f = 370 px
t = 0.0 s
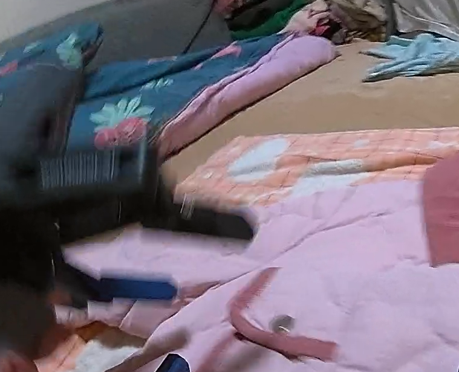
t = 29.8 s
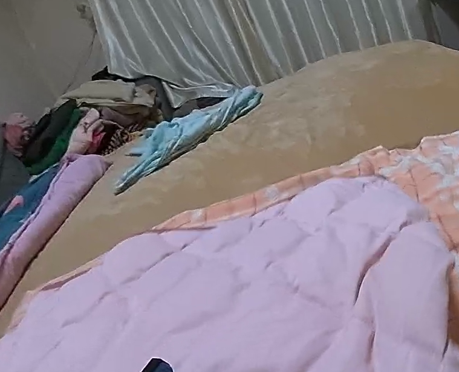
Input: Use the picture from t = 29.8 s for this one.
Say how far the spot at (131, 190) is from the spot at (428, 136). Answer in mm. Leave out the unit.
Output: 789
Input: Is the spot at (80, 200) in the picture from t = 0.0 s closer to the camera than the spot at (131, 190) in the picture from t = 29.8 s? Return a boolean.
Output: true
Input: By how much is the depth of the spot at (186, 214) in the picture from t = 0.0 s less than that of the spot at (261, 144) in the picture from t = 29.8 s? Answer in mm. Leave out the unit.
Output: 671
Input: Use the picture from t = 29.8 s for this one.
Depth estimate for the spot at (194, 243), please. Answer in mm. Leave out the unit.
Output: 339
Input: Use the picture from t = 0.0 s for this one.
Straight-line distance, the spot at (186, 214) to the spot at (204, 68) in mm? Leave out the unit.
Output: 984
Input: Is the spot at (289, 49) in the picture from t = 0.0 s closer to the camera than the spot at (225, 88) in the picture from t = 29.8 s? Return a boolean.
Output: true
